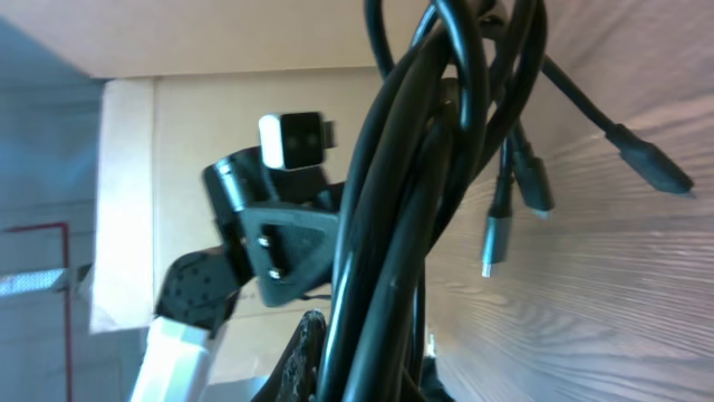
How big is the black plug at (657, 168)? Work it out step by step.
Physical size ≈ 6.7 cm
Edge pixels: (612, 128), (684, 193)
Size in the image = √((684 − 612)² + (193 − 128)²) = 97 px
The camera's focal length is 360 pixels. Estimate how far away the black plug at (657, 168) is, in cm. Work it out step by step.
Depth = focal length × physical size ÷ size in the image = 360 × 6.7 ÷ 97 = 24.9 cm
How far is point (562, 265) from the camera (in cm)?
36.0
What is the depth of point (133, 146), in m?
0.968
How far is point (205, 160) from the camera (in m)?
0.971
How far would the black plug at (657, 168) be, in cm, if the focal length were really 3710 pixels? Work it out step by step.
Depth = focal length × physical size ÷ size in the image = 3710 × 6.7 ÷ 97 = 256.3 cm
